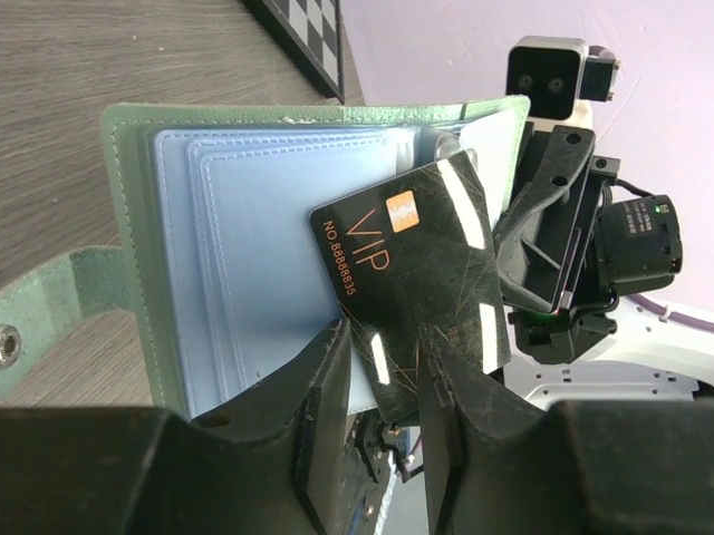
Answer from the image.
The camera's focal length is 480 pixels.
Prompt: I need to know which is nearer the camera, the black VIP credit card at x=418, y=268 or point x=11, y=350.
Response: Point x=11, y=350.

Prompt: What distance is point x=412, y=31 from the camera at in inches?
Response: 26.3 inches.

Prompt: From the camera, how far is point x=575, y=368 in inches?
Response: 19.4 inches.

Prompt: Which is closer to the camera if you compare point x=202, y=67 and point x=34, y=94?
Response: Point x=34, y=94.

